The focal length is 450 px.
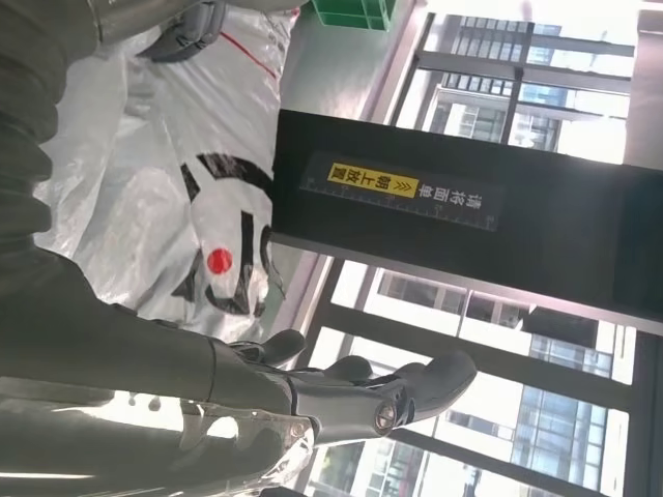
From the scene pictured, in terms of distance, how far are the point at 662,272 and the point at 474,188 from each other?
0.553ft

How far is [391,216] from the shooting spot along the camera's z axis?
42.5 cm

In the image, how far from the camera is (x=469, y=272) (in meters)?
0.389

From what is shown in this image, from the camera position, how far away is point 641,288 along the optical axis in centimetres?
34.9

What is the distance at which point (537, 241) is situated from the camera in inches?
14.96

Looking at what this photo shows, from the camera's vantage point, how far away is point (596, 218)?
0.373 metres

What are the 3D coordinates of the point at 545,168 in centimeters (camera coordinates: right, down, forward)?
(19.8, -7.4, 40.0)

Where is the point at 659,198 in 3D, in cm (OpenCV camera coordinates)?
(28.3, -4.3, 36.6)

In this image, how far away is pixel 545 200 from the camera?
0.390 m

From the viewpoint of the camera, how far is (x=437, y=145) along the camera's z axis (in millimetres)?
437

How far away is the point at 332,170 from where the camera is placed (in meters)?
0.457

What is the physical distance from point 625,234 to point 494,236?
0.107 metres

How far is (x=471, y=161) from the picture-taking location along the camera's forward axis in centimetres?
42.1

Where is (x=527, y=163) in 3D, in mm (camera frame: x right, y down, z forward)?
(184, -80, 406)
